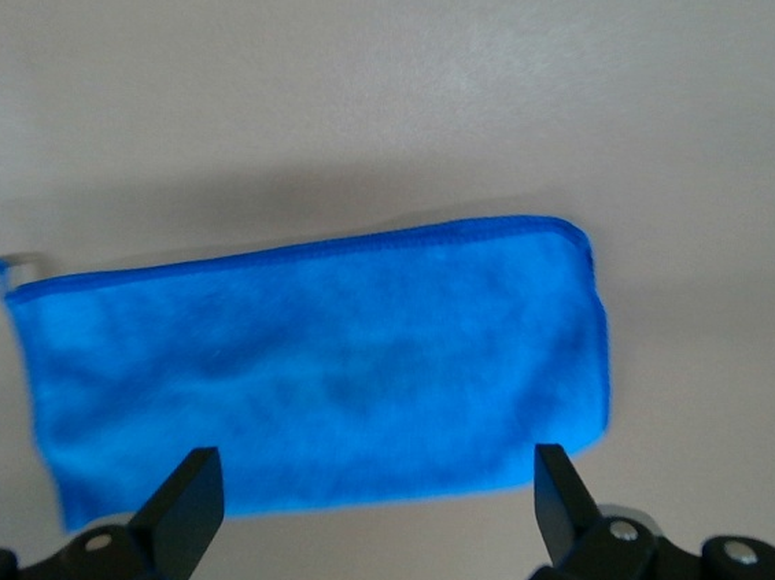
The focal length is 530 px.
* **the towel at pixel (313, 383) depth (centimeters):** 28
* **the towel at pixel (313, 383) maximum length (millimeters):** 302
